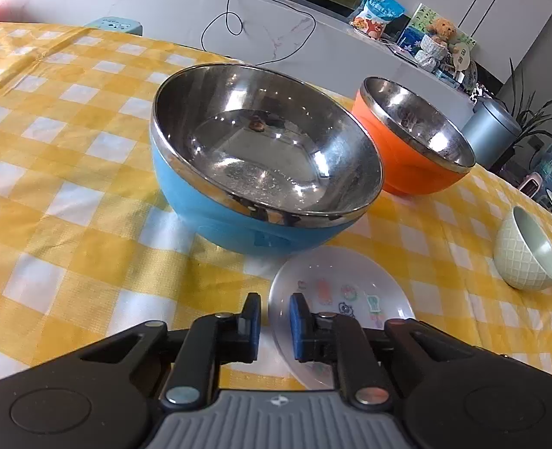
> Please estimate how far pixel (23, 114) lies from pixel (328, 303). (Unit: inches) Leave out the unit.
11.0
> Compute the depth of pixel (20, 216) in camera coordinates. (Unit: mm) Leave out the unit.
149
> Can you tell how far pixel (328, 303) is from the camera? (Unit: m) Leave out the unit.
0.189
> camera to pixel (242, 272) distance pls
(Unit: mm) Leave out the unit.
186
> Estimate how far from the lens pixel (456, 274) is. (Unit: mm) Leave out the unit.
259
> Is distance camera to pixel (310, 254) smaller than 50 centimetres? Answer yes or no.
Yes
